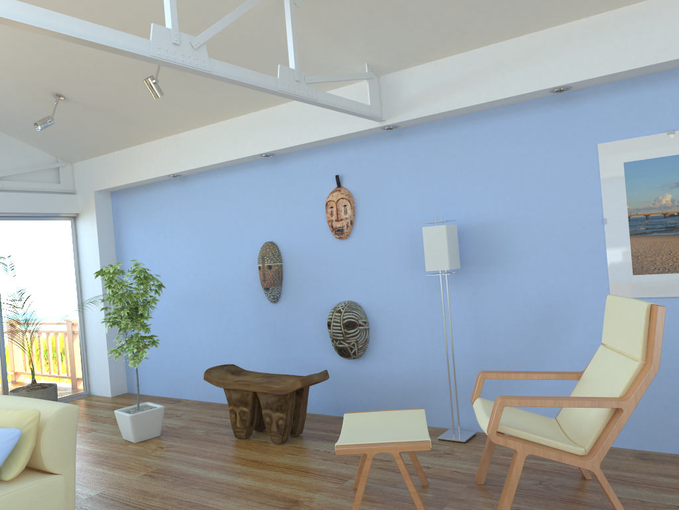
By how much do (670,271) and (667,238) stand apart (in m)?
0.19

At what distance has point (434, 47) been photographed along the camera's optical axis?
12.5 ft

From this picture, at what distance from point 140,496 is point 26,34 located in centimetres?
331

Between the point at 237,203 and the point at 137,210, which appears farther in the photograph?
the point at 137,210

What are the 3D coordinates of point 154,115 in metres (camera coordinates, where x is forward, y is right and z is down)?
(5.17, -1.63, -1.23)

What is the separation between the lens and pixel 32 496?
9.34 ft

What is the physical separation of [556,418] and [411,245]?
164 centimetres

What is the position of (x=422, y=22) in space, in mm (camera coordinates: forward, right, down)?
(3603, 510, -1420)

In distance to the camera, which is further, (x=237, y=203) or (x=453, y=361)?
(x=237, y=203)

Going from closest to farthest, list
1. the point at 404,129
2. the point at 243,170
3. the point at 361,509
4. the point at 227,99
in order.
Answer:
the point at 361,509
the point at 404,129
the point at 227,99
the point at 243,170

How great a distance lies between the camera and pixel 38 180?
6.19 m

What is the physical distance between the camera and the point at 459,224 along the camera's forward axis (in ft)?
13.5

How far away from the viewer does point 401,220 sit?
14.3ft

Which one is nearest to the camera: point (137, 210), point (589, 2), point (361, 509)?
point (361, 509)

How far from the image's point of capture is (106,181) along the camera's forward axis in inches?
241

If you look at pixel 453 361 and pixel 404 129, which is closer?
pixel 453 361

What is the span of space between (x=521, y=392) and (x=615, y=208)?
4.35 feet

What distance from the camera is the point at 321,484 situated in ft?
11.1

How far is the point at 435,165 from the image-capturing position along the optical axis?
13.7 feet

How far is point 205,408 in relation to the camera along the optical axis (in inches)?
214

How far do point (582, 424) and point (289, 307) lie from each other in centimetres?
274

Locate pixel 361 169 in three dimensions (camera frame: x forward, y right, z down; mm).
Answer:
(4551, 172, -659)

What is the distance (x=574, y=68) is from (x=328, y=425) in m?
3.03
